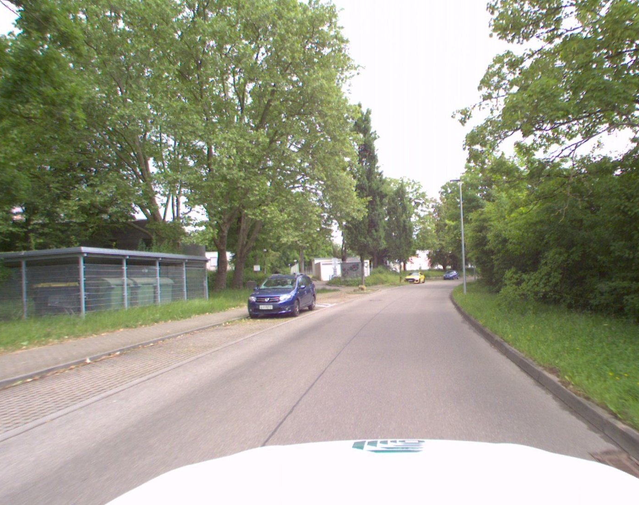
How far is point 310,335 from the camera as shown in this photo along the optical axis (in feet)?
37.0

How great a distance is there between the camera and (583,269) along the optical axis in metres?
12.2

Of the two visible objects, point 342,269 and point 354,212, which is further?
point 342,269

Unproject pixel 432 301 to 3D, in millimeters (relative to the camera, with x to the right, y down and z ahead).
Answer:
(5923, 2514, 22400)

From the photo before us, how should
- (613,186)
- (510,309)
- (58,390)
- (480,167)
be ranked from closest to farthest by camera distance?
(58,390) < (613,186) < (510,309) < (480,167)

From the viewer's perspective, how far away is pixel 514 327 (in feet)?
29.1

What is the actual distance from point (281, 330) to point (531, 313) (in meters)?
6.77

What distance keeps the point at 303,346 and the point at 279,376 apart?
8.85ft

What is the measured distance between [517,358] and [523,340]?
73cm

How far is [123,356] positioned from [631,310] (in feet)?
34.9

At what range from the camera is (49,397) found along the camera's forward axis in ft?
20.8

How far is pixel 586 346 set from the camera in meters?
6.44

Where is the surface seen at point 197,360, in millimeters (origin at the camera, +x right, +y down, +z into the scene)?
(-2173, 1977, 8586)

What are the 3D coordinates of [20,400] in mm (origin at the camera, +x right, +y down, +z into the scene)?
(-3791, 1903, 6321)

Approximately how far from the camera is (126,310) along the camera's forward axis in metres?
15.7

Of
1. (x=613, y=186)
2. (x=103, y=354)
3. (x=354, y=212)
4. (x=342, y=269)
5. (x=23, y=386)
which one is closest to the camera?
(x=23, y=386)

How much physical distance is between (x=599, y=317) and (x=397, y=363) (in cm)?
573

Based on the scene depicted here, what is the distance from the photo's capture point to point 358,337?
35.0 ft

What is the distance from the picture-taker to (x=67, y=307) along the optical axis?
16415 mm

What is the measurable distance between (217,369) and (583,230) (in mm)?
10297

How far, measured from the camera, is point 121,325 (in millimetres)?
13761

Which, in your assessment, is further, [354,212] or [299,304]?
[354,212]

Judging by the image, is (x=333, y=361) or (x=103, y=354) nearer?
(x=333, y=361)
